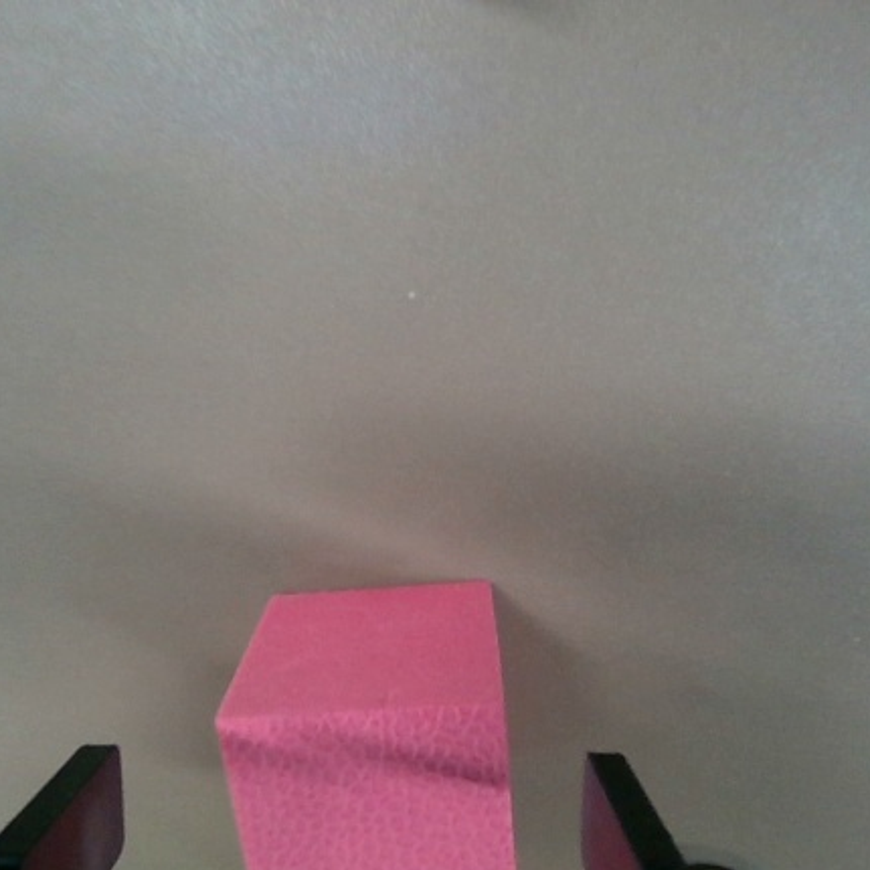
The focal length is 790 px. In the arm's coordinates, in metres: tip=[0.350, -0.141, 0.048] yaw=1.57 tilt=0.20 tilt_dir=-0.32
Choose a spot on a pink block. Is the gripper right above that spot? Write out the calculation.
Pink block: pixel (363, 709)
Spot straight below the gripper: (354, 788)
Gap right in the image ≈ 0.002 m
Gap up in the image ≈ 0.018 m
Image right, in the arm's axes = (cos(yaw), sin(yaw)) = (cos(1.57), sin(1.57)) = (0.001, 1.000)
Image up, in the arm's axes = (-sin(yaw), cos(yaw)) = (-1.000, 0.001)
Move = gap right * image right + gap up * image up = 0.002 * (0.001, 1.000) + 0.018 * (-1.000, 0.001) = (-0.018, 0.002) m
New position = tip + move = (0.350, -0.141) + (-0.018, 0.002) = (0.332, -0.139) m
Distance to move = sqrt((-0.018)^2 + 0.002^2) = 0.018 m
Lined up (within 0.02 m)? 0.018 < 0.02, so yes
